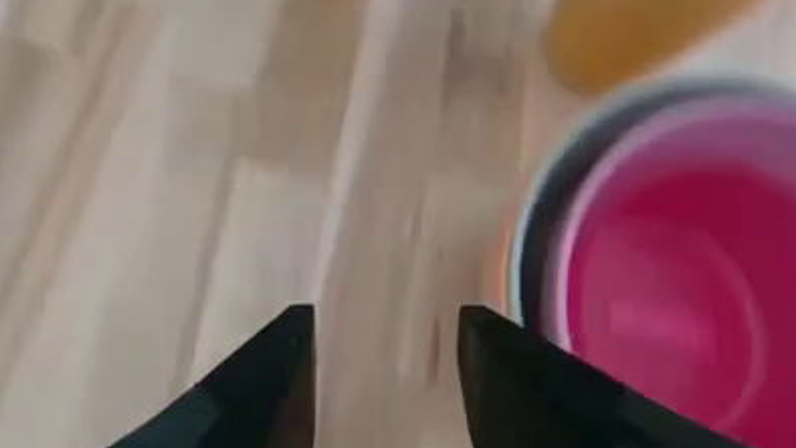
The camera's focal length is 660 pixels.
- Looking at the image, does the pink bowl at (758, 285) sit to the right of the end effector? (yes/no)
- yes
- How far must the end effector move forward until its tips are level with the pink bowl at (758, 285), in centimeters?
- 15.0 cm
